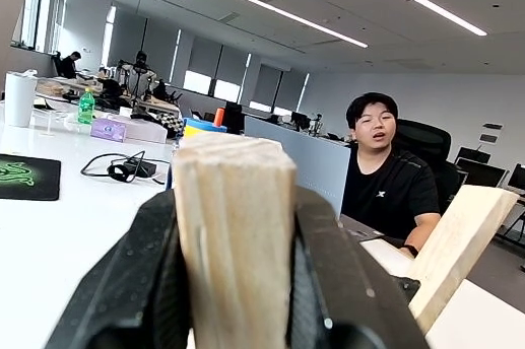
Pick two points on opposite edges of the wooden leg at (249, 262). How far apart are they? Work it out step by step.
True size ≈ 2.2 cm
Endpoints: (186, 262), (289, 262)
Size in the image = 289 − 186 = 103 px
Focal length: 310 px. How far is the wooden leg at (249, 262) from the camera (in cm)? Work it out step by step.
Depth = focal length × true size ÷ size in the image = 310 × 2.2 ÷ 103 = 6.6 cm
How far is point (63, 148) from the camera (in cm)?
89.9
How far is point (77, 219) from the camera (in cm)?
52.7
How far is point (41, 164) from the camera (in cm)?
73.1
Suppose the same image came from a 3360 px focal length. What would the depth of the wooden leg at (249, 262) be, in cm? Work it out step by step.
Depth = focal length × true size ÷ size in the image = 3360 × 2.2 ÷ 103 = 71.8 cm
